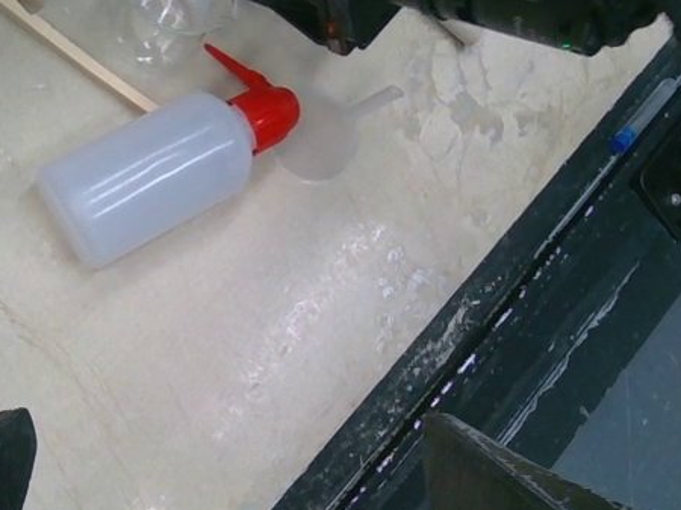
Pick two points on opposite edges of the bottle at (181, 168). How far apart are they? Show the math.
Real size: about 5.8 cm
Opposite edges: (142, 116), (209, 206)
Apparent size = sqrt((209 - 142)^2 + (206 - 116)^2) = 112 px
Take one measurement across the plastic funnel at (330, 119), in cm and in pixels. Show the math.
Real size: about 5.0 cm
Opposite edges: (297, 94), (358, 141)
Apparent size = sqrt((358 - 297)^2 + (141 - 94)^2) = 77 px
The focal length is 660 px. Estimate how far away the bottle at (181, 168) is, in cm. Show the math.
Distance from the camera = focal length * real size / apparent size = 660 * 5.8 / 112 = 34.2 cm
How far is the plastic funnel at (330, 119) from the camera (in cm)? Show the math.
Distance from the camera = focal length * real size / apparent size = 660 * 5.0 / 77 = 42.9 cm
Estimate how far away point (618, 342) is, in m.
0.51
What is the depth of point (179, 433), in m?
0.39
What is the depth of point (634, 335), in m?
0.51
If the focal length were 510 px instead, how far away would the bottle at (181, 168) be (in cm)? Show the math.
Distance from the camera = focal length * real size / apparent size = 510 * 5.8 / 112 = 26.4 cm
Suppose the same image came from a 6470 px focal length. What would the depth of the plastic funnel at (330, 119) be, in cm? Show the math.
Distance from the camera = focal length * real size / apparent size = 6470 * 5.0 / 77 = 420.1 cm
